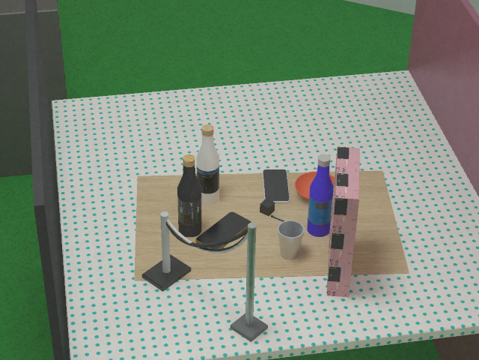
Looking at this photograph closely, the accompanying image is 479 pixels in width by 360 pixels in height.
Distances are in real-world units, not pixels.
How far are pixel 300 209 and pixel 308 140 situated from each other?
31.2 centimetres

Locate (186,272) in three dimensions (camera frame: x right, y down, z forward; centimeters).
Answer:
(-12.9, 22.6, 263.6)

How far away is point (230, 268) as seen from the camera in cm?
266.0

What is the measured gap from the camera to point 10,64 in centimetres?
373.9

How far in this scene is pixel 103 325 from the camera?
2505 millimetres

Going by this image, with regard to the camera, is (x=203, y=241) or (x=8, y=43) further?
(x=8, y=43)

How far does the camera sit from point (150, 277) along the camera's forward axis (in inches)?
102.72

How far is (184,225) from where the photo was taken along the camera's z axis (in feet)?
8.950

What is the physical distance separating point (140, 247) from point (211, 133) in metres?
0.339

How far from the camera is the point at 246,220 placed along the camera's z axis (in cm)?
279.2

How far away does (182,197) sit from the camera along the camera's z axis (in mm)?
2674

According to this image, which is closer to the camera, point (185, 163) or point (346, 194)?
point (346, 194)

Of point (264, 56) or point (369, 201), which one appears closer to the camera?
point (369, 201)

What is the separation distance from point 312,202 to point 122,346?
23.85 inches

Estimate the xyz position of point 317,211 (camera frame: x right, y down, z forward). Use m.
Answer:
(0.197, 0.078, 2.707)

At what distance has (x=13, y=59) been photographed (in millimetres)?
3730

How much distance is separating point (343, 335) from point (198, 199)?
50.2cm
